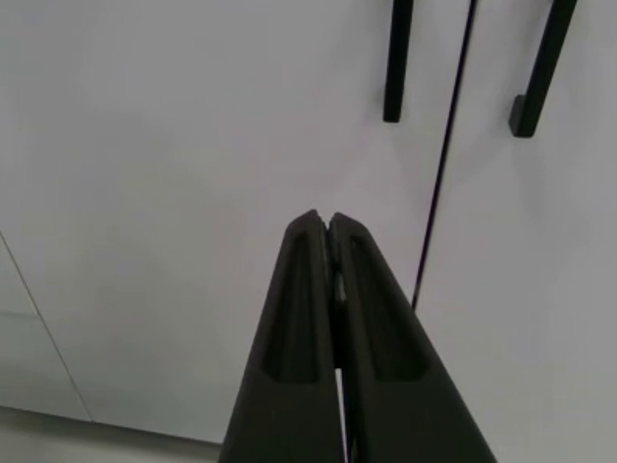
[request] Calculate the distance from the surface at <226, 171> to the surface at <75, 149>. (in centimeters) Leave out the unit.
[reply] 11.7
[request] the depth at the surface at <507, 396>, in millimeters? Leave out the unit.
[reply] 458
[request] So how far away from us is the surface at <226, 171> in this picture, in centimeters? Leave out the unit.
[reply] 36.1
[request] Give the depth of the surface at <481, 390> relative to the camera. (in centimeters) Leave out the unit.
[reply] 45.9
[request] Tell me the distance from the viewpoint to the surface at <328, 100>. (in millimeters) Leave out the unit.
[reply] 313
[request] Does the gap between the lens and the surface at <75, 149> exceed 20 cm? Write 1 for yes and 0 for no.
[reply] 1
